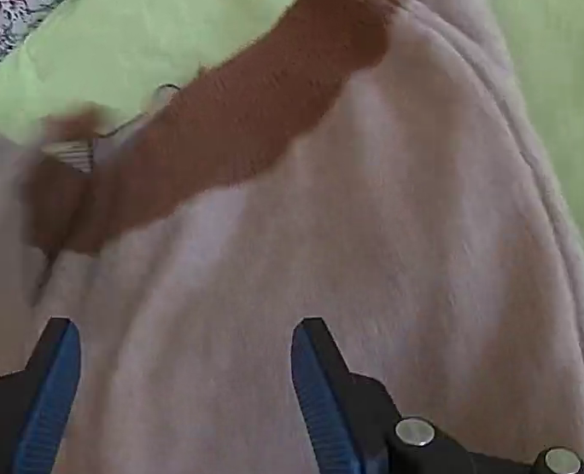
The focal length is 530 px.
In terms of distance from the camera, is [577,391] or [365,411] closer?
[365,411]

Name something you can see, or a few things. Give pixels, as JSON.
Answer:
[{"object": "beige garment", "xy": [323, 305]}]

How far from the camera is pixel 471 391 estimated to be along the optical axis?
0.140 m

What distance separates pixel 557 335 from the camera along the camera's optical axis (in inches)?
5.02

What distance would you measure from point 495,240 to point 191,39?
298 millimetres

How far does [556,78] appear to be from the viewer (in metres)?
0.176

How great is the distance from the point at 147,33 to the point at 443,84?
11.56 inches

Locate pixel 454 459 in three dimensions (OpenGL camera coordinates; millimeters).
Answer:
(28, -36, -77)

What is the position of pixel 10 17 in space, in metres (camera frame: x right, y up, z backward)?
(-0.281, 0.227, -0.446)

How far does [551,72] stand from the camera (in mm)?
179

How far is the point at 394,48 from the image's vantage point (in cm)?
20.9

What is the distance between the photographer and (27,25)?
459mm

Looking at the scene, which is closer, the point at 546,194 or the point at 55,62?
the point at 546,194

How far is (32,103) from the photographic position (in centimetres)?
49.4

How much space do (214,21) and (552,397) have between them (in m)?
0.331

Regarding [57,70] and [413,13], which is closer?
[413,13]

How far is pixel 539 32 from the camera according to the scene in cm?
18.7

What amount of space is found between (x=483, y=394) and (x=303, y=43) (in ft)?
0.616
